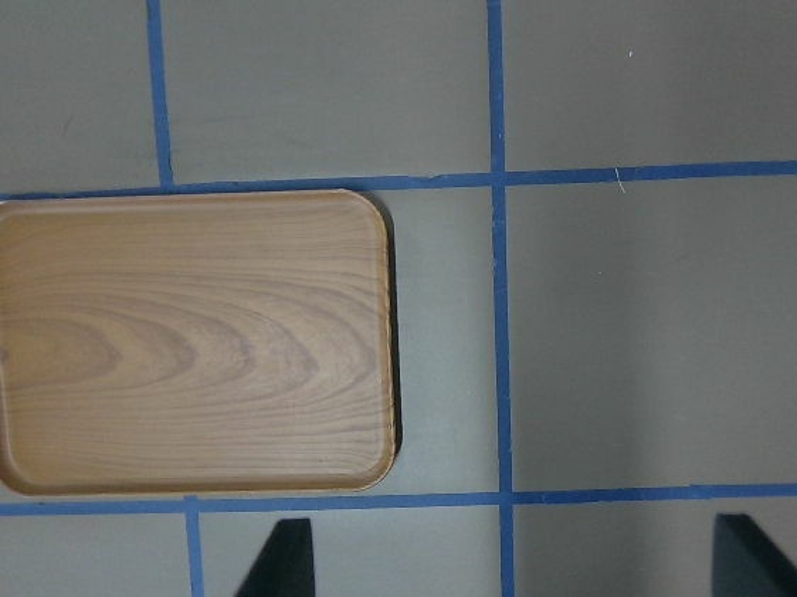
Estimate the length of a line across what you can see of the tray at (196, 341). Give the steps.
Actual size ~ 22.6 cm
Edges: (193, 196), (197, 491)
Size in pixels = sqrt((197 - 193)**2 + (491 - 196)**2) = 295 px
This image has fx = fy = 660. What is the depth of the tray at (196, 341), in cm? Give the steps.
Depth = focal length * actual size / size in pixels = 660 * 22.6 / 295 = 50.6 cm
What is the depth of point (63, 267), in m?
0.491
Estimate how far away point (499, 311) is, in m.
0.489
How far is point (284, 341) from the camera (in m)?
0.493
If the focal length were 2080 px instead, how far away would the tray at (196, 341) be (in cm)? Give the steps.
Depth = focal length * actual size / size in pixels = 2080 * 22.6 / 295 = 159.3 cm
